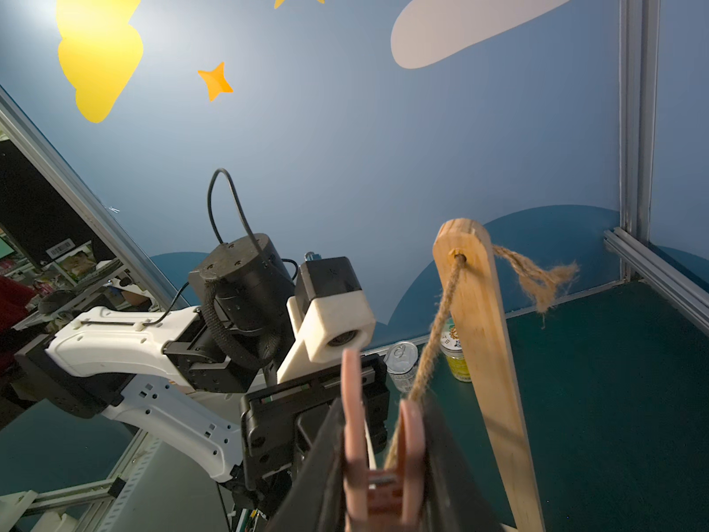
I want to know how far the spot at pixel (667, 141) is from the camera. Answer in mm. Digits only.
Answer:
427
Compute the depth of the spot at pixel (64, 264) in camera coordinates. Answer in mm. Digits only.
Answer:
711
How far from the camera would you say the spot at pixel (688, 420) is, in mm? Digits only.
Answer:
393
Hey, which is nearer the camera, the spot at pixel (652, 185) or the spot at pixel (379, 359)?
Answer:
spot at pixel (379, 359)
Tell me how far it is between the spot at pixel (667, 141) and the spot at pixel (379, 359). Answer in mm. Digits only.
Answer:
575
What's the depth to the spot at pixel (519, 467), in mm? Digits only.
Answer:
242
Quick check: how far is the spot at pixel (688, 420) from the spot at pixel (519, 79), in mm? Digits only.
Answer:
528
